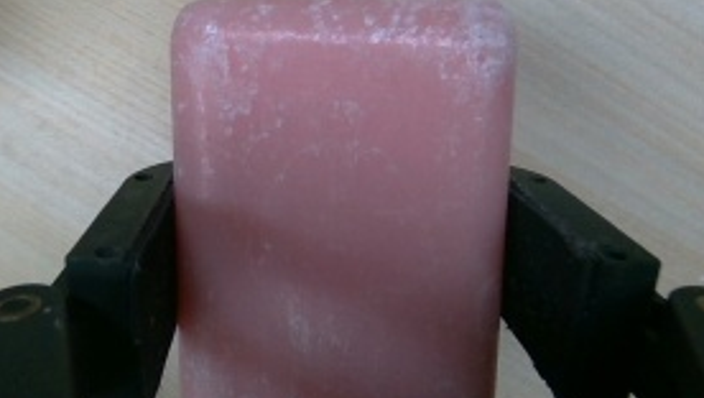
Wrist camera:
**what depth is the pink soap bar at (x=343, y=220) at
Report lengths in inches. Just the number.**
3.1

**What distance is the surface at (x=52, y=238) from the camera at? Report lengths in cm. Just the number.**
15.4

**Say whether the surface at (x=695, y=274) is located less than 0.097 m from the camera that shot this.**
No.

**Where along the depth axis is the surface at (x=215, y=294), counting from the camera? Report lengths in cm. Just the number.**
8.2

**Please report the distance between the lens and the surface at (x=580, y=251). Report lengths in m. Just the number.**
0.075

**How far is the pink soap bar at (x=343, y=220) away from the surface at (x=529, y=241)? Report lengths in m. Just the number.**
0.028

